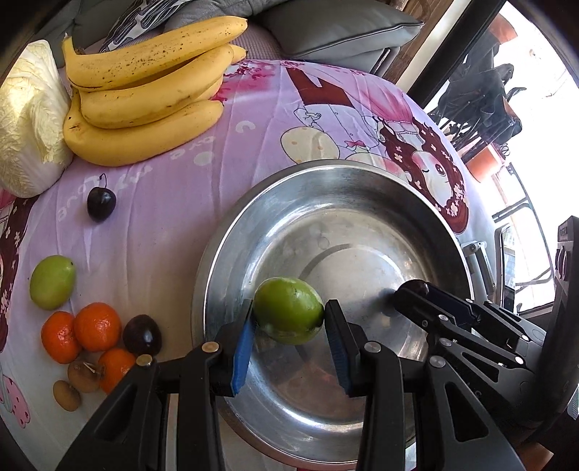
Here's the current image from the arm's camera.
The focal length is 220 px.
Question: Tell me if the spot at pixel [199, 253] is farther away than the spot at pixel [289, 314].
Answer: Yes.

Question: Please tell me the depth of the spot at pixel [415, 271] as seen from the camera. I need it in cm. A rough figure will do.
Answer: 19

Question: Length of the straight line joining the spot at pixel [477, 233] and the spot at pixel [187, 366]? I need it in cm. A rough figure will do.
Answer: 36

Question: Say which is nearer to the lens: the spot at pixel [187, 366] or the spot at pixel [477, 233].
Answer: spot at pixel [187, 366]

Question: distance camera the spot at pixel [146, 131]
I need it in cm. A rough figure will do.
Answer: 15

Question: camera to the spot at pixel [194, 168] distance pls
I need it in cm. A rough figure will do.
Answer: 17

